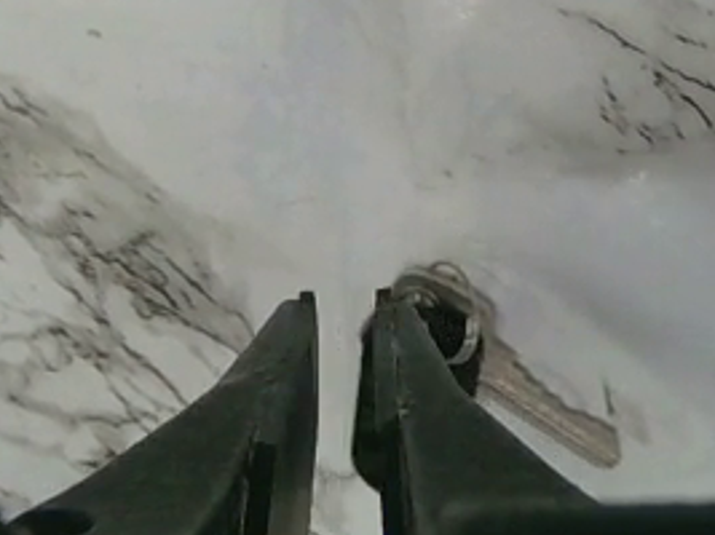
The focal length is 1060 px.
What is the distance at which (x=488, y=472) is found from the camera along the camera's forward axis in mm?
87

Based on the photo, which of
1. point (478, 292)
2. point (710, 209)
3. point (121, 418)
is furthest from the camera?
point (121, 418)

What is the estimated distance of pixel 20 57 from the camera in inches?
7.51

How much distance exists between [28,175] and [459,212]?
85 millimetres

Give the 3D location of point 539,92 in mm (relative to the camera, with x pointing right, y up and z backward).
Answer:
(29, 28, -163)

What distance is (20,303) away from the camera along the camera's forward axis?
0.22 metres

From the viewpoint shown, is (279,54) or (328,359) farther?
(328,359)

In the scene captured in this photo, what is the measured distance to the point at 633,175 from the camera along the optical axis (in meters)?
0.17

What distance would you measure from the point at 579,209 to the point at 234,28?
65mm

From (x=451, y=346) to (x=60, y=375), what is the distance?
0.09 m

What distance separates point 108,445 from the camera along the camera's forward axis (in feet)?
0.78

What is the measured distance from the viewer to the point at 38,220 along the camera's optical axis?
20.9 cm

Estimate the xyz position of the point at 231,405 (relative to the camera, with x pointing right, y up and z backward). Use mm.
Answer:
(-12, -13, -106)

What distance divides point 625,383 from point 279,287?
65 millimetres

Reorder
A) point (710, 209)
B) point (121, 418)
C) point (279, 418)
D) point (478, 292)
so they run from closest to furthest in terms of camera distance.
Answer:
point (279, 418) → point (710, 209) → point (478, 292) → point (121, 418)

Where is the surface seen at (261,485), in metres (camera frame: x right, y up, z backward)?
(-0.008, -0.019, -0.093)

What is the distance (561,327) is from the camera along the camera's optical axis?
0.18m

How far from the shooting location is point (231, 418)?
0.10 meters

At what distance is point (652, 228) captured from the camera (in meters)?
0.17

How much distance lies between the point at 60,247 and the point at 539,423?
9.9 cm

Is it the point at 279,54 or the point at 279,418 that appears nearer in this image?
the point at 279,418

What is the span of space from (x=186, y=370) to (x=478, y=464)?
0.14 m

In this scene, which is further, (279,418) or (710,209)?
(710,209)
